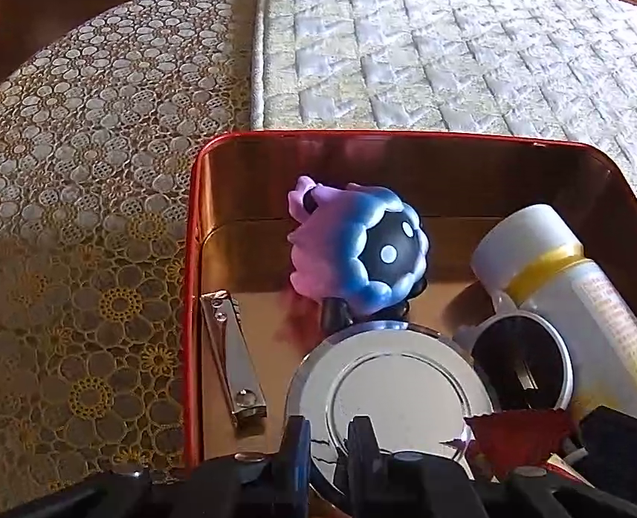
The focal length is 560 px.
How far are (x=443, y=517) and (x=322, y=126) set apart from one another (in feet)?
0.86

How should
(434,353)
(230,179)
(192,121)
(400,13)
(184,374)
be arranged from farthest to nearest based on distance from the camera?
1. (400,13)
2. (192,121)
3. (230,179)
4. (434,353)
5. (184,374)

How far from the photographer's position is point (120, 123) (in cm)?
30.5

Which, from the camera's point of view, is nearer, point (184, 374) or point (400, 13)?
point (184, 374)

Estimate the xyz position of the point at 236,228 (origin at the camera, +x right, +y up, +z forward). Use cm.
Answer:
(-3.5, 1.3, 23.8)

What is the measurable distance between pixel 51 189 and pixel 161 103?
88mm

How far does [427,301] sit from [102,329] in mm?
141

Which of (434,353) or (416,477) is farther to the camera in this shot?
(434,353)

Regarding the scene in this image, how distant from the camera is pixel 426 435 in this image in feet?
0.56

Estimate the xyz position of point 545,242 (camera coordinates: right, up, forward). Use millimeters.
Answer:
(86, 7, 201)

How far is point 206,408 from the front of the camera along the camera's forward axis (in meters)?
0.20

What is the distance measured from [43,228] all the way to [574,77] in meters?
0.38

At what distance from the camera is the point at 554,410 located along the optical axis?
15.8cm

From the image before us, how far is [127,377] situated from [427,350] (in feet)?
0.39

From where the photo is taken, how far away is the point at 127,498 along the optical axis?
0.08 metres

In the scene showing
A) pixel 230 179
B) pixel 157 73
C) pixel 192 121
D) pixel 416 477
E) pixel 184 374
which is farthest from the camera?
pixel 157 73

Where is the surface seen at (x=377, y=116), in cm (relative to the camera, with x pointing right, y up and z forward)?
(3.4, 8.4, 32.0)

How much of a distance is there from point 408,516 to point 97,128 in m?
0.28

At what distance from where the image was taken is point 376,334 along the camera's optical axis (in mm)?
193

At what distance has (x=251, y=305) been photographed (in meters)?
0.23

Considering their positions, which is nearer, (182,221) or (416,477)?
(416,477)

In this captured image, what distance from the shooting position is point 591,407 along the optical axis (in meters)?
0.17

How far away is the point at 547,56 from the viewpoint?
396 mm
